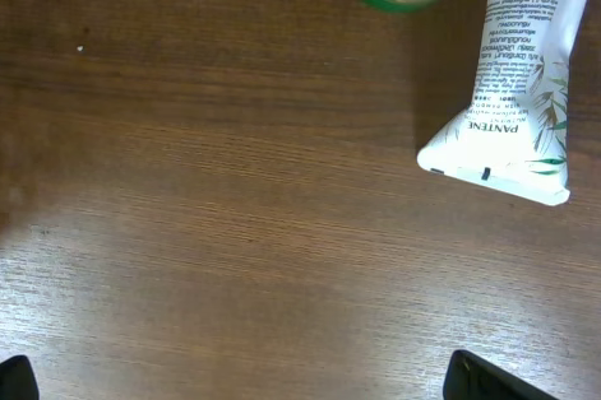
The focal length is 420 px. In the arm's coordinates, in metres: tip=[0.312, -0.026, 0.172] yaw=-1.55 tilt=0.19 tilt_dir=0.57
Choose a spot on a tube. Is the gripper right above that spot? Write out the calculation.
Tube: at (499, 147)
Where the gripper would land: (270, 200)
Gap right in the image ≈ 0.115 m
Gap up in the image ≈ 0.042 m
Image right, in the arm's axes = (cos(yaw), sin(yaw)) = (cos(-1.55), sin(-1.55)) = (0.021, -1.000)
Image up, in the arm's axes = (-sin(yaw), cos(yaw)) = (1.000, 0.021)
Move = gap right × image right + gap up × image up = 0.115 × (0.021, -1.000) + 0.042 × (1.000, 0.021) = (0.044, -0.114) m
New position = tip + move = (0.312, -0.026) + (0.044, -0.114) = (0.356, -0.140) m
Distance to move = √(0.044² + (-0.114)²) = 0.122 m
Lined up (within 0.02 m)? 0.122 ≥ 0.02, so no
